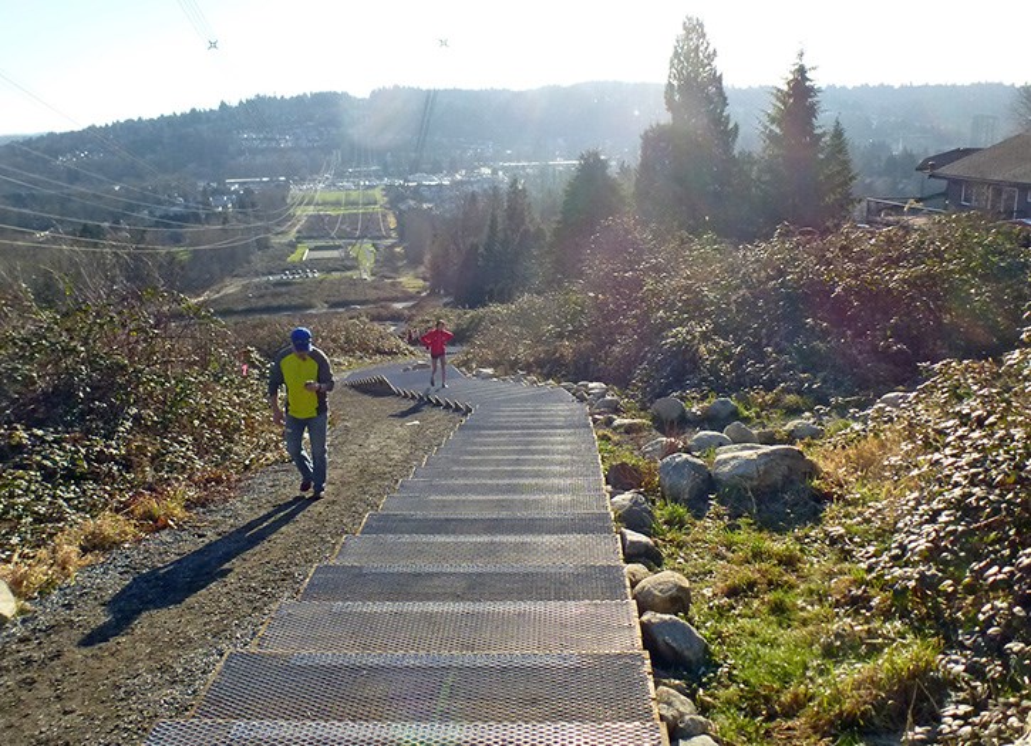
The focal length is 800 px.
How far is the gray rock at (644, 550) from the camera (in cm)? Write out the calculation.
Edges: (622, 551), (660, 551)
True size ≈ 25.2 cm
Apparent size = 660 − 622 = 38 px
Distance = focal length × true size / apparent size = 800 × 25.2 / 38 = 530.5 cm
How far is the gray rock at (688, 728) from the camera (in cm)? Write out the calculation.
Edges: (673, 730), (709, 723)
True size ≈ 14.6 cm
Apparent size = √((709 − 673)² + (730 − 723)²) = 37 px
Distance = focal length × true size / apparent size = 800 × 14.6 / 37 = 315.7 cm
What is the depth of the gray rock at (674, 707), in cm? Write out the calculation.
Edges: (658, 686), (680, 727)
True size ≈ 19.1 cm
Apparent size = √((680 − 658)² + (727 − 686)²) = 47 px
Distance = focal length × true size / apparent size = 800 × 19.1 / 47 = 325.1 cm
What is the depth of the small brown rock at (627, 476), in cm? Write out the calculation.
Edges: (605, 476), (643, 476)
True size ≈ 34.4 cm
Apparent size = 643 − 605 = 38 px
Distance = focal length × true size / apparent size = 800 × 34.4 / 38 = 724.2 cm
